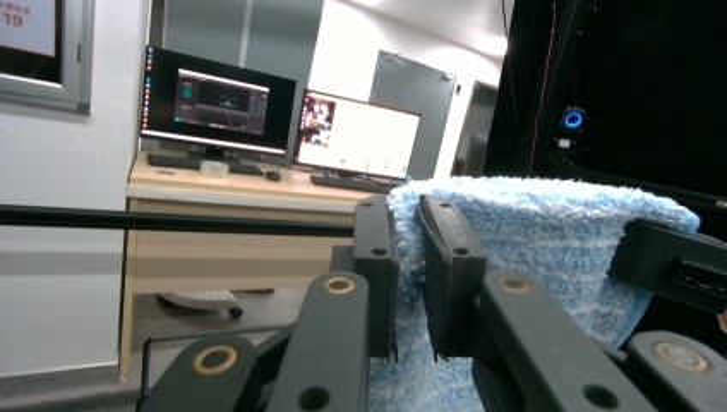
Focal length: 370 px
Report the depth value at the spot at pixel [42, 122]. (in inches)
39.3 in
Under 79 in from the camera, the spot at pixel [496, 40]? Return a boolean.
false
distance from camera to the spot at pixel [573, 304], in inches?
5.0 in
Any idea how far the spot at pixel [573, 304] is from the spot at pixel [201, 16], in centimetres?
194.3 cm
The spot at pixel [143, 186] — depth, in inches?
45.3 in
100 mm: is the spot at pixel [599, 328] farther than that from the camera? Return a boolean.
true
